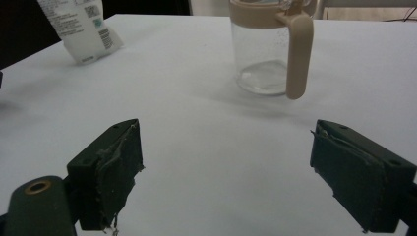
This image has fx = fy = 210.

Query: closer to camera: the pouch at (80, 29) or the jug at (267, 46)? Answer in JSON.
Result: {"estimate": "jug"}
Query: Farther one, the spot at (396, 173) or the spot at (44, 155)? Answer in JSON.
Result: {"estimate": "spot at (44, 155)"}
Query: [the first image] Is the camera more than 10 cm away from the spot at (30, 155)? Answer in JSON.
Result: {"estimate": true}
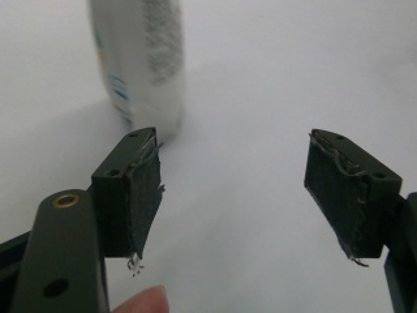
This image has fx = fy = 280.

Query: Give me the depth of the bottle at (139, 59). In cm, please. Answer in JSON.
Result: {"estimate_cm": 13.8}
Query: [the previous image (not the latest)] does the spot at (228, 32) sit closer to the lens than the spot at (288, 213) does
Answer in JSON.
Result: {"estimate": false}
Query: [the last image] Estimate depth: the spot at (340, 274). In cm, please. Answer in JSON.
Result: {"estimate_cm": 15.2}
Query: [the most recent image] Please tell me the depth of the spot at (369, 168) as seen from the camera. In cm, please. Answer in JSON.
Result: {"estimate_cm": 7.7}
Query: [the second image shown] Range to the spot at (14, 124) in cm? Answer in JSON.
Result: {"estimate_cm": 18.4}
